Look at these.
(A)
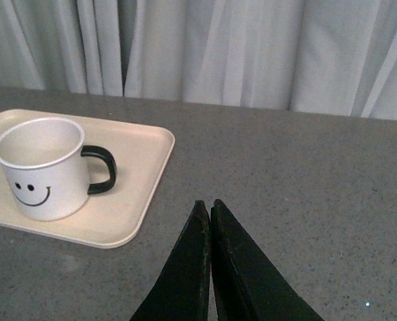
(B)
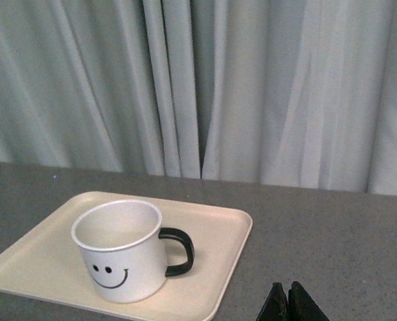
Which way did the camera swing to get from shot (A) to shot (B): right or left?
Left.
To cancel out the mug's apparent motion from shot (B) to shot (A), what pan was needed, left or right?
Left.
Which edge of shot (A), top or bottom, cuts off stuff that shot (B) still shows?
Top.
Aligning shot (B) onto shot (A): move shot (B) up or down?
Up.
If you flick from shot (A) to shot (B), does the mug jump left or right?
Right.
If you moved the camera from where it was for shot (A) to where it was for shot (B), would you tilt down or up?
Up.
